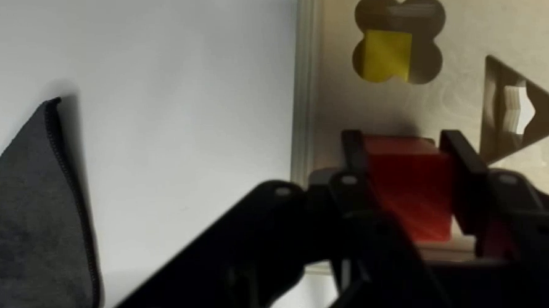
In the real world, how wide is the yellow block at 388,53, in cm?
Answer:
2.1 centimeters
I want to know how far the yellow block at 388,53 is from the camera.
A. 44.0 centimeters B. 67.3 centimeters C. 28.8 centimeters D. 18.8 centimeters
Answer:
D
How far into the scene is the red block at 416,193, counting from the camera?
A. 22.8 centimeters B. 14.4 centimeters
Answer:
B
